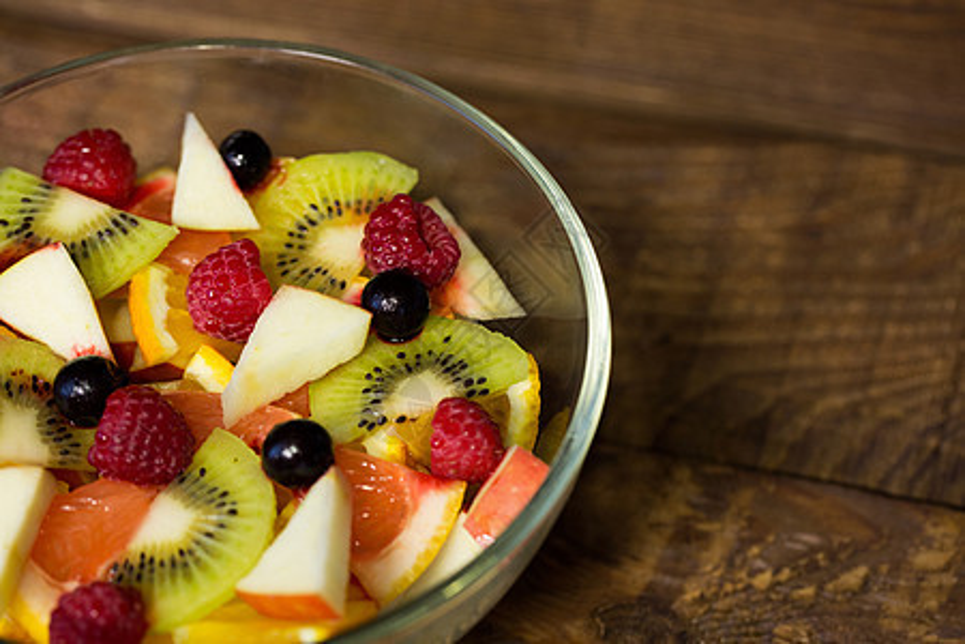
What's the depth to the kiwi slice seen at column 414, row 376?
Around 40 centimeters
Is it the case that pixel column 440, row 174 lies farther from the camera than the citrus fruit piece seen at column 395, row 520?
Yes
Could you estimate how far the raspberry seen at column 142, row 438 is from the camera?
Around 37 centimeters
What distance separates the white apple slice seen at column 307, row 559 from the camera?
Around 35 centimeters
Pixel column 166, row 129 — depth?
Around 47 centimeters
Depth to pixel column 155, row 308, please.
Around 41 centimeters
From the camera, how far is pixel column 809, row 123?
Around 53 centimeters
